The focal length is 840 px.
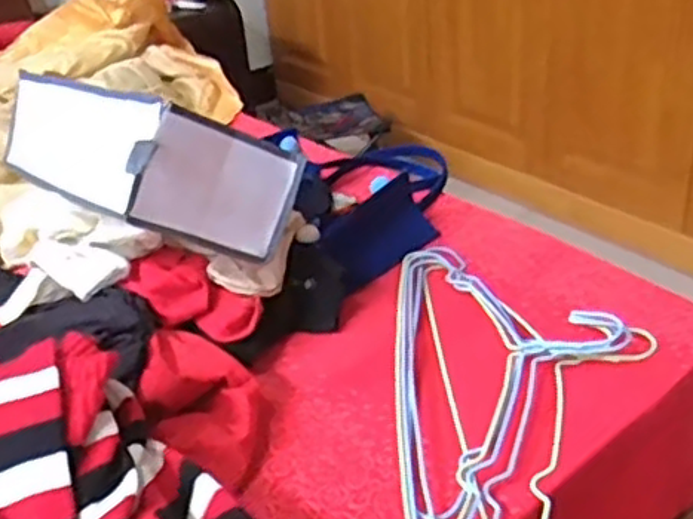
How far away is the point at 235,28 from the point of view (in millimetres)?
2434

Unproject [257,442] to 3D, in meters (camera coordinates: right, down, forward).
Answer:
(-0.078, 0.161, 0.735)

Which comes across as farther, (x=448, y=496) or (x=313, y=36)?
(x=313, y=36)

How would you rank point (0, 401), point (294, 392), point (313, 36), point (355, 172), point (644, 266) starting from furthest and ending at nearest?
point (313, 36), point (644, 266), point (355, 172), point (294, 392), point (0, 401)

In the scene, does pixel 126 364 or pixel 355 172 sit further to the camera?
pixel 355 172

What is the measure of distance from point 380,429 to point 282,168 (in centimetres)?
28.5

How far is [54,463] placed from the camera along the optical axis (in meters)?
0.601

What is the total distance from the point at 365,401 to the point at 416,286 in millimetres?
194

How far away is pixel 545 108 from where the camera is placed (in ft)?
6.533

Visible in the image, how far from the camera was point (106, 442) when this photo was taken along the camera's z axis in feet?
2.057

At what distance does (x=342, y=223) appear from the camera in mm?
990

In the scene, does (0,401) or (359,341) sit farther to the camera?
(359,341)

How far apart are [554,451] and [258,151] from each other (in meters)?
0.405

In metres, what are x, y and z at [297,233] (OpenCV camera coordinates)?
(-0.055, -0.029, 0.954)

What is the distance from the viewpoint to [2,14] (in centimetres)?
226.5

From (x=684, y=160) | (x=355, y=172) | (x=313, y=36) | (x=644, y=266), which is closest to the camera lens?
(x=355, y=172)

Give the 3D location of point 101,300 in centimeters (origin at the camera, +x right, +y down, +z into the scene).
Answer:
(-23.4, 3.9, 81.0)

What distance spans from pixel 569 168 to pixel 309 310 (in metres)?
1.255

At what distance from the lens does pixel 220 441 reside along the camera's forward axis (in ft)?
2.366

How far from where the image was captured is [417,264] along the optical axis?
0.992 meters

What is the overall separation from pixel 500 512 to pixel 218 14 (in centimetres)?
204.0

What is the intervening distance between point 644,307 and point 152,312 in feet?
1.688

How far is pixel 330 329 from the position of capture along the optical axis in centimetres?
89.7
